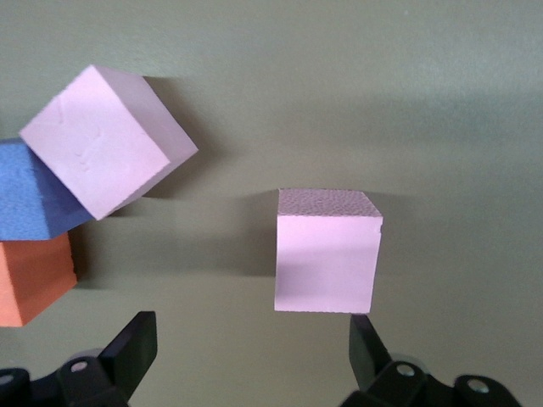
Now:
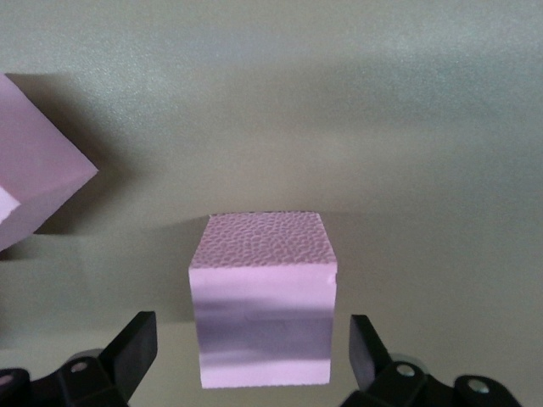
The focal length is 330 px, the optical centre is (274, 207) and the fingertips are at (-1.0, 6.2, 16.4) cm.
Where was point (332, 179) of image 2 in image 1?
[374, 167]
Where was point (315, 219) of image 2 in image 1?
[360, 194]
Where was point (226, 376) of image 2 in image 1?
[294, 301]
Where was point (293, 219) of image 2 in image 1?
[344, 193]
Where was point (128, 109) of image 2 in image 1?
[226, 105]
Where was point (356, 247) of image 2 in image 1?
[390, 220]
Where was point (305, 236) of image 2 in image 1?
[356, 203]
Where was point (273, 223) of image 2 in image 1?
[329, 195]
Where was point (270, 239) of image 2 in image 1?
[330, 203]
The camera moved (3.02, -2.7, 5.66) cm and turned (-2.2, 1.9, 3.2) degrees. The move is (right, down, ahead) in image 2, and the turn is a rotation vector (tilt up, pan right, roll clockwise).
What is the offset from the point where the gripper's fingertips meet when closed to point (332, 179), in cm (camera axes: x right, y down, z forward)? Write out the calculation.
Match in image 1: (374, 167)
Lens distortion: small
Corrected for the turn = (374, 167) rotated by (2.2, -1.9, -3.2) degrees = (360, 149)
Shift in y = 149 − 179 = -30 px
Pixels from centre = 149 − 207 = -58 px
Depth = (focal length × move down − pixels from centre × move ahead) / shift = (330 × (-2.7) − (-58) × 5.66) / (-30) = (-891 − (-328.28)) / (-30) = -562.72 / (-30) = 18.8 cm
Right of the camera = (x − centre x) × depth / focal length = (332 − 274) × 18.8 / 330 = 3.3 cm
Down from the camera = (y − centre y) × depth / focal length = (179 − 207) × 18.8 / 330 = -1.6 cm
From the fingertips = (right, down, depth) − fingertips = (3.3, -1.6, 18.8) − (-1.0, 6.2, 16.4) = (4.3, -7.8, 2.4) cm
If I closed now, would that point be between the fingertips? no
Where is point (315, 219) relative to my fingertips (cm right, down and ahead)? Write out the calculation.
Match in image 1: (360, 194)
Lens distortion: small
Corrected for the turn = (360, 194) rotated by (2.2, -1.9, -3.2) degrees = (347, 177)
Shift in y = 177 − 219 = -42 px
Pixels from centre = 177 − 207 = -30 px
Depth = (focal length × move down − pixels from centre × move ahead) / shift = (330 × (-2.7) − (-30) × 5.66) / (-42) = (-891 − (-169.8)) / (-42) = -721.2 / (-42) = 17.2 cm
Right of the camera = (x − centre x) × depth / focal length = (315 − 274) × 17.2 / 330 = 2.1 cm
Down from the camera = (y − centre y) × depth / focal length = (219 − 207) × 17.2 / 330 = 0.6 cm
From the fingertips = (right, down, depth) − fingertips = (2.1, 0.6, 17.2) − (-1.0, 6.2, 16.4) = (3.1, -5.6, 0.8) cm
If I closed now, would that point be between the fingertips? no
